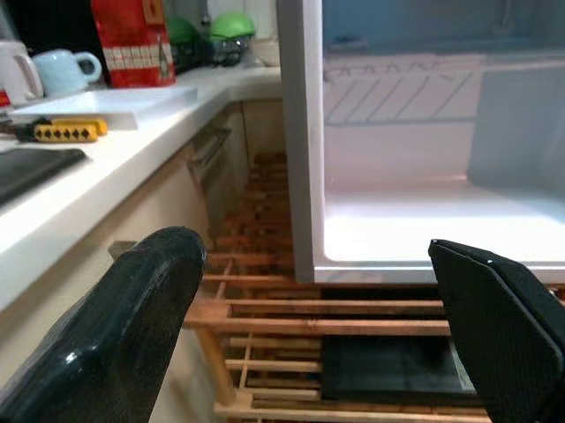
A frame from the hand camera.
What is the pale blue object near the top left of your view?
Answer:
A mug
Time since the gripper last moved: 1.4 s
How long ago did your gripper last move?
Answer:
My gripper last moved 1.4 seconds ago.
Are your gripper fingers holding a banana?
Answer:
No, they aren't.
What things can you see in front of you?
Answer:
A counter, mugs, a red package, a white tray, a wooden rack, a white open compartment, green rounded items
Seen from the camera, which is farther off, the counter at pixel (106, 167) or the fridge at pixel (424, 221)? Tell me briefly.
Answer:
The fridge is the more distant one.
